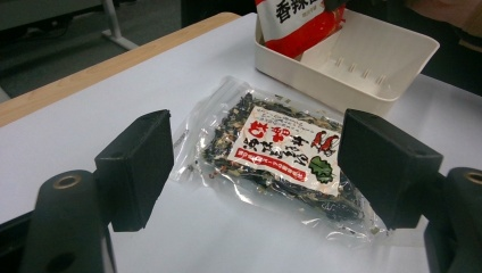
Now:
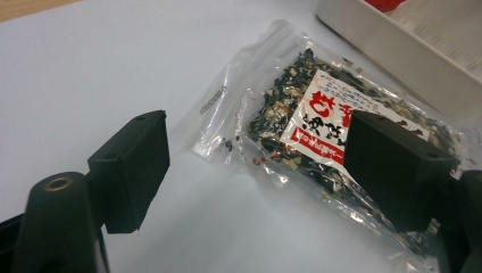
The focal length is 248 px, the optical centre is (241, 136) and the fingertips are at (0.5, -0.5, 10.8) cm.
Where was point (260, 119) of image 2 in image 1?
[212, 147]
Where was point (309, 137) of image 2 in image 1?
[248, 153]
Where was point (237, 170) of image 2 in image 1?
[199, 184]
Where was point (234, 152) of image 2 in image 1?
[195, 172]
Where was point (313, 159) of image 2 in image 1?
[251, 167]
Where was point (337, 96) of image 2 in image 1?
[269, 122]
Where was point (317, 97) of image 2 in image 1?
[254, 125]
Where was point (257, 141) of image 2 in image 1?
[211, 162]
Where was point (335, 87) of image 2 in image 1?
[269, 115]
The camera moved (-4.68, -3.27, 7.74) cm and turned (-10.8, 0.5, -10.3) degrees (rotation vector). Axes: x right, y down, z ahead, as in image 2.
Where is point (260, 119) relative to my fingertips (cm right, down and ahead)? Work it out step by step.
In image 1: (212, 147)
Lens distortion: small
With the camera's turn undone = (212, 147) rotated by (10.8, -0.5, 10.3) degrees = (212, 95)
Shift in x = 212 − 260 = -48 px
Pixels from centre = 212 − 241 = -29 px
Depth = (focal length × move right − pixels from centre × move ahead) / shift = (248 × (-4.68) − (-29) × 7.74) / (-48) = (-1160.64 − (-224.46)) / (-48) = -936.18 / (-48) = 19.5 cm
Right of the camera = (x − centre x) × depth / focal length = (260 − 241) × 19.5 / 248 = 1.5 cm
Down from the camera = (y − centre y) × depth / focal length = (119 − 136) × 19.5 / 248 = -1.3 cm
From the fingertips = (right, down, depth) − fingertips = (1.5, -1.3, 19.5) − (0.5, -0.5, 10.8) = (1.0, -0.8, 8.7) cm
Is that point where the fingertips would close? no
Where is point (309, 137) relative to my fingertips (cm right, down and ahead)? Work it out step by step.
In image 1: (248, 153)
Lens distortion: small
With the camera's turn undone = (248, 153) rotated by (10.8, -0.5, 10.3) degrees = (247, 107)
Shift in x = 247 − 309 = -62 px
Pixels from centre = 247 − 241 = 6 px
Depth = (focal length × move right − pixels from centre × move ahead) / shift = (248 × (-4.68) − 6 × 7.74) / (-62) = (-1160.64 − 46.44) / (-62) = -1207.08 / (-62) = 19.5 cm
Right of the camera = (x − centre x) × depth / focal length = (309 − 241) × 19.5 / 248 = 5.3 cm
Down from the camera = (y − centre y) × depth / focal length = (137 − 136) × 19.5 / 248 = 0.1 cm
From the fingertips = (right, down, depth) − fingertips = (5.3, 0.1, 19.5) − (0.5, -0.5, 10.8) = (4.8, 0.6, 8.7) cm
Is that point where the fingertips would close? no
